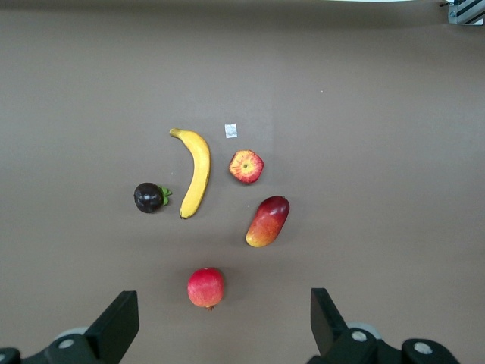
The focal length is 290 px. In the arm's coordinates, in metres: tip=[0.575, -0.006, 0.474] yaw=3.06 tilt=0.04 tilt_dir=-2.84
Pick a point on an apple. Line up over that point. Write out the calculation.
Apple: pixel (246, 164)
Going straight down, the gripper lands at: (232, 197)
Offset right in the picture ≈ 0.030 m
Offset up in the picture ≈ 0.072 m
Picture right, in the arm's axes = (cos(yaw), sin(yaw)) = (cos(3.06), sin(3.06)) = (-0.997, 0.082)
Picture up, in the arm's axes = (-sin(yaw), cos(yaw)) = (-0.082, -0.997)
Move = offset right · picture right + offset up · picture up = 0.030 · (-0.997, 0.082) + 0.072 · (-0.082, -0.997) = (-0.036, -0.069) m
Target = tip + move = (0.575, -0.006) + (-0.036, -0.069) = (0.539, -0.075) m
Distance to move = √((-0.036)² + (-0.069)²) = 0.078 m
Lined up already (within 0.02 m)? 0.078 ≥ 0.02, so no
